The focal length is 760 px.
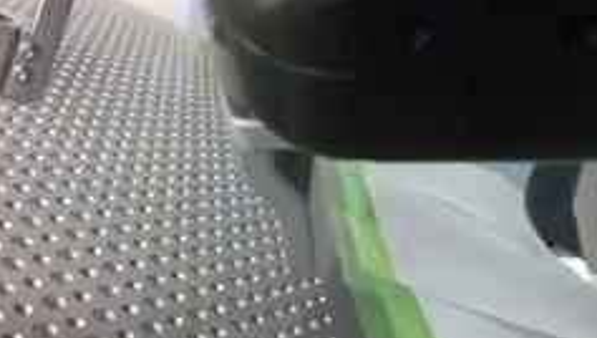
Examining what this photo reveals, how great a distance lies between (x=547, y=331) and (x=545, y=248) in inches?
11.56

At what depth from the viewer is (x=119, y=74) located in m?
0.632

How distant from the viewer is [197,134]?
582mm

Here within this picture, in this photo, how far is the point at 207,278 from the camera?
394 millimetres

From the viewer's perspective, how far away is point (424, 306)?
0.476 m

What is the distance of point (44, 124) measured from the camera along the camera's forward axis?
1.587ft

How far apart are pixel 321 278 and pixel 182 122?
0.656 feet

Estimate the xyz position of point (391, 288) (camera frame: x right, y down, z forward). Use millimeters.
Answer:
(58, 75, 476)

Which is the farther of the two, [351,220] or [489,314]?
[351,220]

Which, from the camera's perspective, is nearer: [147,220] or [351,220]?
[147,220]

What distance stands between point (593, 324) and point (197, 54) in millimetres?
459

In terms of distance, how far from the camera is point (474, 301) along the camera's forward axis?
0.525 metres

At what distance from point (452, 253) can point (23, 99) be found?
0.433 meters

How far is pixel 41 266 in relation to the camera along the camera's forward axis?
34.8 centimetres

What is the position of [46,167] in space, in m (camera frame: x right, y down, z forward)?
(-0.134, 0.000, 0.435)

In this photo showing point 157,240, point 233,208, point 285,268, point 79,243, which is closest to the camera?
point 79,243

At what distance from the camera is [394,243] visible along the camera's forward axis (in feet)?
1.833

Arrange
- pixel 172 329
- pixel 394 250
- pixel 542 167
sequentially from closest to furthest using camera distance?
pixel 172 329 < pixel 394 250 < pixel 542 167

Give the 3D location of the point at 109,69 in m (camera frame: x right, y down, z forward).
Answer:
(-0.146, -0.077, 0.631)

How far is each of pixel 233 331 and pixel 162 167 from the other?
16.9cm

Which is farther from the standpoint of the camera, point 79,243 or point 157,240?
point 157,240

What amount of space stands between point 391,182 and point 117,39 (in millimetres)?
276

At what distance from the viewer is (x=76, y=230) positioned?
386 millimetres
